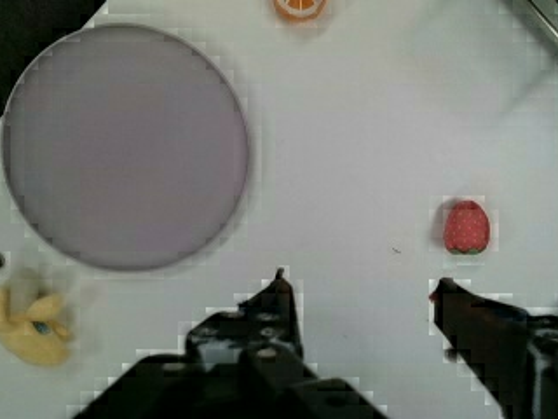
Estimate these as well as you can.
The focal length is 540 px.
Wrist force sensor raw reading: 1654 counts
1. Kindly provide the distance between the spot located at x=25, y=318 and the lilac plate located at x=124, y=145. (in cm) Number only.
19.4
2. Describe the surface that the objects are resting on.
A plain, pale tabletop
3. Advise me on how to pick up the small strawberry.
Close the fingers gently around its sides and lift it straight up, so that it isn't squashed or knocked away.
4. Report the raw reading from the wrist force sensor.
The wrist force sensor's raw reading is 1654 counts.
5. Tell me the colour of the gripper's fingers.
The gripper's fingers are black.
